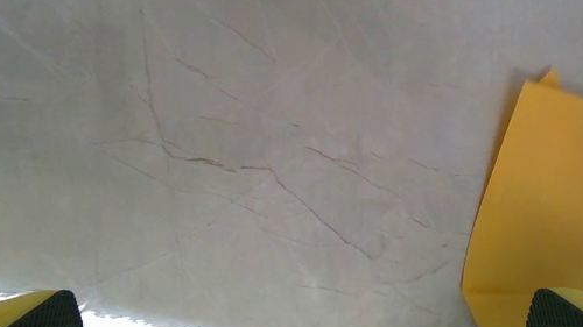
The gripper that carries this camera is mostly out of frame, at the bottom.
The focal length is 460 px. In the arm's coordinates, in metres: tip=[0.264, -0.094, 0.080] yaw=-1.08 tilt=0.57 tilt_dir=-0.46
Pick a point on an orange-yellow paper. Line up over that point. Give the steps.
Orange-yellow paper: pixel (560, 161)
Where the gripper would land: (208, 224)
Error right in the image ≈ 0.176 m
Error up in the image ≈ 0.006 m
Image right, in the arm's axes = (cos(yaw), sin(yaw)) = (cos(-1.08), sin(-1.08)) = (0.471, -0.882)
Image up, in the arm's axes = (-sin(yaw), cos(yaw)) = (0.882, 0.471)
Move = error right · image right + error up · image up = 0.176 · (0.471, -0.882) + 0.006 · (0.882, 0.471) = (0.088, -0.152) m
Target = tip + move = (0.264, -0.094) + (0.088, -0.152) = (0.352, -0.246) m
Distance to move = √(0.088² + (-0.152)²) = 0.176 m
Already lined up (within 0.02 m)? 0.176 ≥ 0.02, so no
